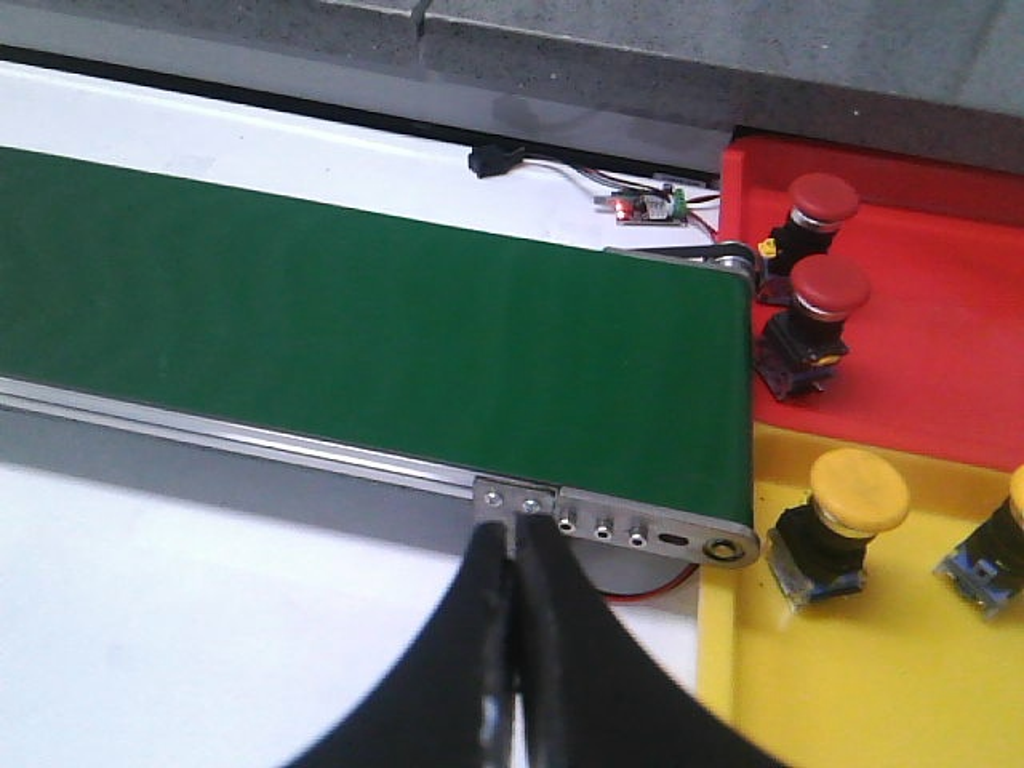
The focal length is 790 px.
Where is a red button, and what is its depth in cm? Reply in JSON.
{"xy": [823, 196], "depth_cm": 42.8}
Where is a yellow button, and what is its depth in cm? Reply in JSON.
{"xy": [858, 488], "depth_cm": 30.7}
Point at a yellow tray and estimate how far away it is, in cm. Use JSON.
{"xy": [893, 672], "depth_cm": 33.6}
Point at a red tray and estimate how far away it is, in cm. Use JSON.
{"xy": [930, 383], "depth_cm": 44.2}
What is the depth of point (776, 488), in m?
0.396
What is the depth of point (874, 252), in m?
0.515
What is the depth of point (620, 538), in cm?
31.4
